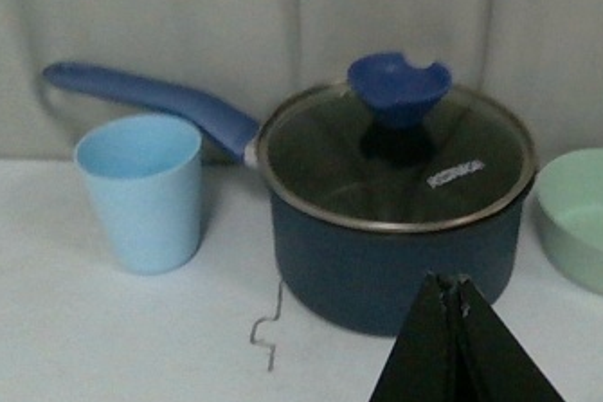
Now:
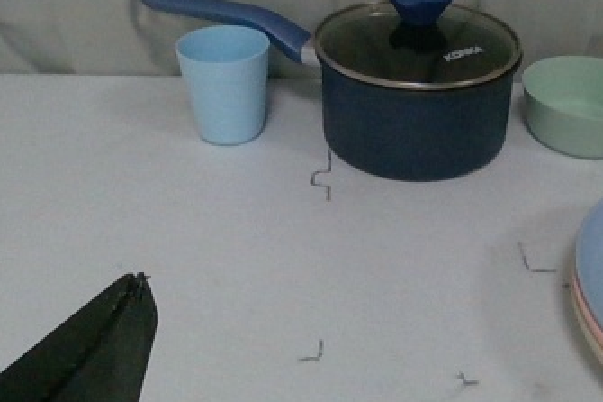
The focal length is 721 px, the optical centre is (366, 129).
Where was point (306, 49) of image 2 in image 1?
[252, 150]
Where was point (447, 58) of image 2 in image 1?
[433, 182]
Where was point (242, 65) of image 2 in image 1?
[163, 179]
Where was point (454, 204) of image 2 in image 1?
hidden
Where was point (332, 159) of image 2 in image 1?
[282, 298]
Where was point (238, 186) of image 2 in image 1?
[152, 343]
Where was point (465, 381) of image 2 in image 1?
out of view
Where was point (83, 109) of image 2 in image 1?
out of view
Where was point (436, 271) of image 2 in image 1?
out of view
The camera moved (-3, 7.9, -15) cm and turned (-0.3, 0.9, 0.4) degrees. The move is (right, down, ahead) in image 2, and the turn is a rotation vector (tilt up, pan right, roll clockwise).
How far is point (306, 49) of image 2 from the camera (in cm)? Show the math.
In image 1: (252, 150)
Lens distortion: small
Corrected for the turn = (252, 150) rotated by (0.3, -0.9, -0.4) degrees = (241, 147)
Disparity in y = 147 − 49 = 98 px
Pixels from centre = 147 − 129 = 18 px
Depth = (focal length × move down − pixels from centre × move ahead) ÷ disparity = (721 × 7.9 − 18 × (-15)) ÷ 98 = (5695.9 − (-270)) ÷ 98 = 5965.9 ÷ 98 = 60.9 cm
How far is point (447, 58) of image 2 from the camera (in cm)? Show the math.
In image 1: (433, 182)
Lens distortion: small
Corrected for the turn = (433, 182) rotated by (0.3, -0.9, -0.4) degrees = (422, 178)
Disparity in y = 178 − 58 = 120 px
Pixels from centre = 178 − 129 = 49 px
Depth = (focal length × move down − pixels from centre × move ahead) ÷ disparity = (721 × 7.9 − 49 × (-15)) ÷ 120 = (5695.9 − (-735)) ÷ 120 = 6430.9 ÷ 120 = 53.6 cm
